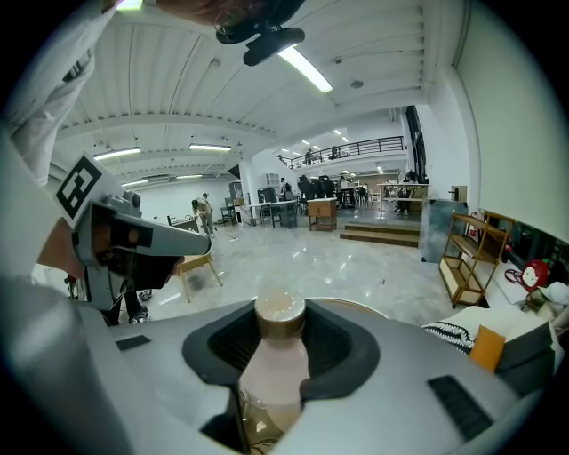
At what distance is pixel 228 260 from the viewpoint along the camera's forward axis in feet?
6.874

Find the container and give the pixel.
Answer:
[271, 364]

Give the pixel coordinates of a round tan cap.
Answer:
[280,313]

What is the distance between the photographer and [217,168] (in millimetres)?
5156

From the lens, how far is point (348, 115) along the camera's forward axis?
222.1cm

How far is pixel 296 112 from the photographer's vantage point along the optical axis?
243.4 cm

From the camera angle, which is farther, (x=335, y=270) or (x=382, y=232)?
(x=382, y=232)

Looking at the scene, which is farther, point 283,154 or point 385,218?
point 283,154

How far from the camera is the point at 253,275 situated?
5.313 feet

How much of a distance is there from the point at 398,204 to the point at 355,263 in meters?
2.622

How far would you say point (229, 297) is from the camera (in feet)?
4.053

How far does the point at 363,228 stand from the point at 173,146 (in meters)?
5.129

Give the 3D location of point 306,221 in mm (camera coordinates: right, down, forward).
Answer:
(591, -307, 3809)

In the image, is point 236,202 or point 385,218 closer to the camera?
point 385,218

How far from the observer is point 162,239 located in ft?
0.340

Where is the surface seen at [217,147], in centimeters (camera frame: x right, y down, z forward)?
(-182.0, -225.6, 300.7)

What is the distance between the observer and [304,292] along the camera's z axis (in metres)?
1.213

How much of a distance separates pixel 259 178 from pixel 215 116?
2.779 metres

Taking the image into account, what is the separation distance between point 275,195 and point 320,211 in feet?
7.712
